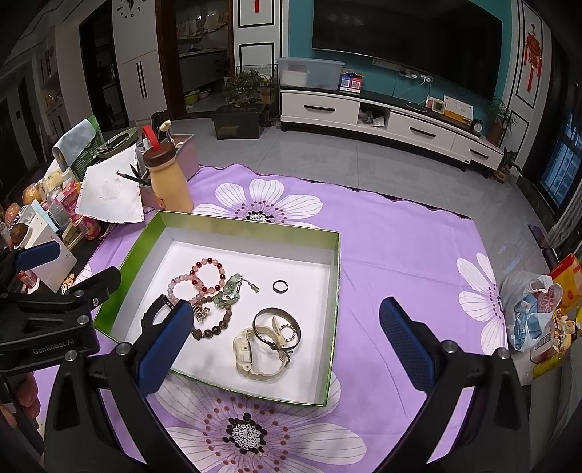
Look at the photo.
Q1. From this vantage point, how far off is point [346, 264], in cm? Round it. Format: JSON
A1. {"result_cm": 34}

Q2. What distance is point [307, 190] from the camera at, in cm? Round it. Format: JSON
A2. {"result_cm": 46}

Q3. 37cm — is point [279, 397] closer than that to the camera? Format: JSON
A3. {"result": true}

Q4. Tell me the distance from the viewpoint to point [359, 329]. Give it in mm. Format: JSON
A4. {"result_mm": 267}

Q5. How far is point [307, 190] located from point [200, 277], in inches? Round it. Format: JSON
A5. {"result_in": 11}

